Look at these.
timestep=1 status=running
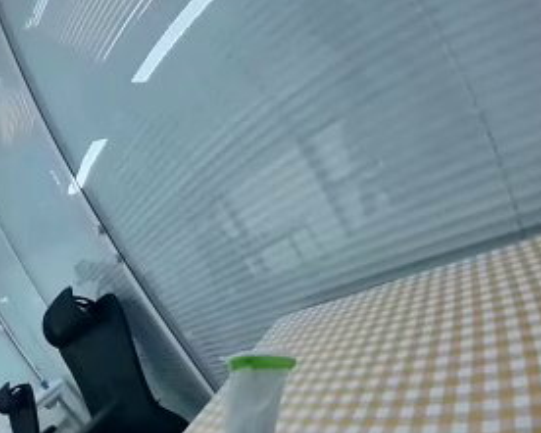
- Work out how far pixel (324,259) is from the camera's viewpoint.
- 21.5 inches
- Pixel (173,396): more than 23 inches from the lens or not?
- yes
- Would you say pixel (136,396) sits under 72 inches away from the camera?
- yes
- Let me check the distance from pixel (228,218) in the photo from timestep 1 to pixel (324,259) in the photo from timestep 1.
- 8.7 inches
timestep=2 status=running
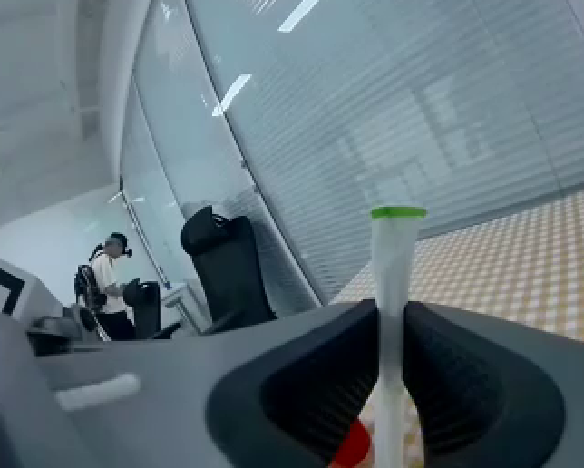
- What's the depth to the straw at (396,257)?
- 3.7 inches
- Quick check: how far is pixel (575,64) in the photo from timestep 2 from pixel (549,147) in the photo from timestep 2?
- 6.4 inches
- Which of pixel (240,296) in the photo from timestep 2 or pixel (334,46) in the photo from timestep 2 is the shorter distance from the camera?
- pixel (334,46) in the photo from timestep 2
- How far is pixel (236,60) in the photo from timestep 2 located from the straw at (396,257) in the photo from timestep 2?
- 40.5 inches
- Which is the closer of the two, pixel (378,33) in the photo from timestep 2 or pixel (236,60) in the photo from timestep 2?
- pixel (378,33) in the photo from timestep 2
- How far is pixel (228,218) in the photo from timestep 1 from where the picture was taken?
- 25.0 inches
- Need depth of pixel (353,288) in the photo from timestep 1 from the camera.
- 20.7 inches
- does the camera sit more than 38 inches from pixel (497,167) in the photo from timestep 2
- no
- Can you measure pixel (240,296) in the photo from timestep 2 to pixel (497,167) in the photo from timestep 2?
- 44.5 inches
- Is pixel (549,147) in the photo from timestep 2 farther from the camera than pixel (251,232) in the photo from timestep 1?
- no
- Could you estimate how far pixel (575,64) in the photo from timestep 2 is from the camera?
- 8.8 inches
